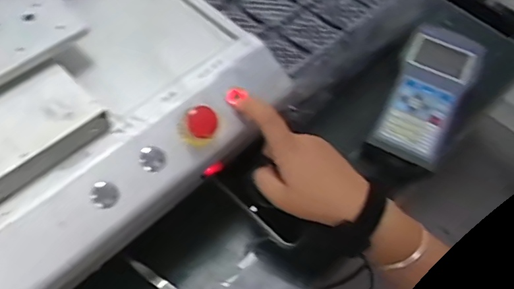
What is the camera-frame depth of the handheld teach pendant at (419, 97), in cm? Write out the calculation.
Edges: (456, 32), (399, 157)
True size across the line of sight ≈ 17.3 cm
Size in pixels = √((456 − 399)² + (157 − 32)²) = 137 px
Focal length ≈ 480 px
Distance = focal length × true size / size in pixels = 480 × 17.3 / 137 = 60.6 cm
